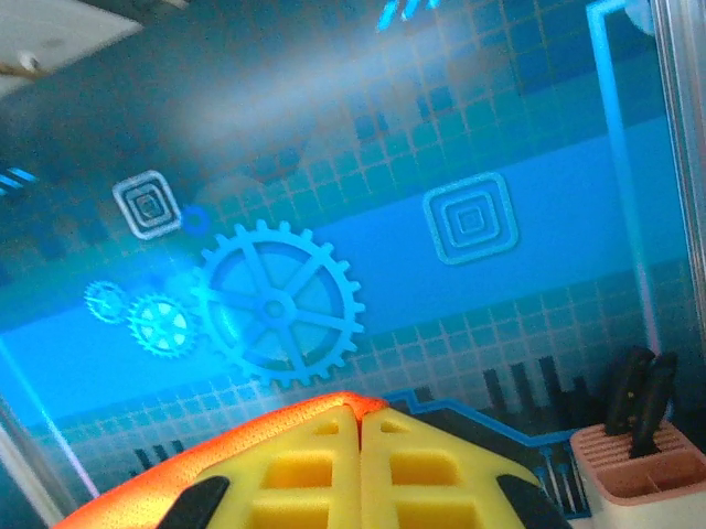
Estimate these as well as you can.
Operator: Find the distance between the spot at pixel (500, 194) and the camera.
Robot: 23.0 in.
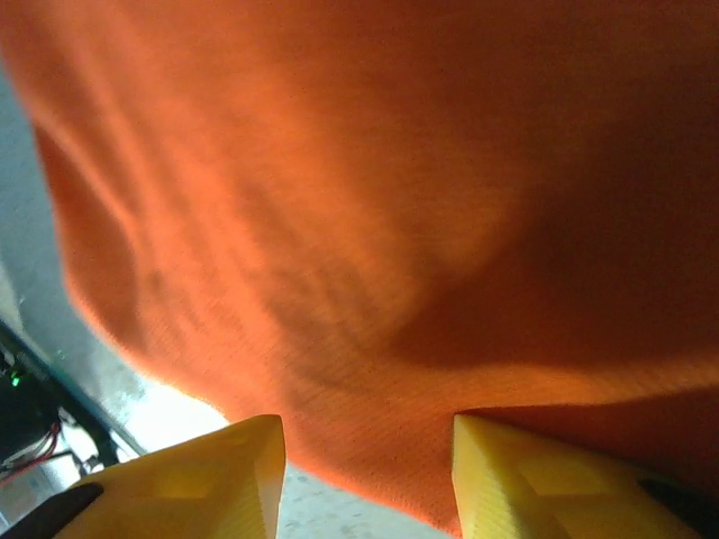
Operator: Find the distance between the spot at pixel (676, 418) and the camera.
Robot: 2.6 in.
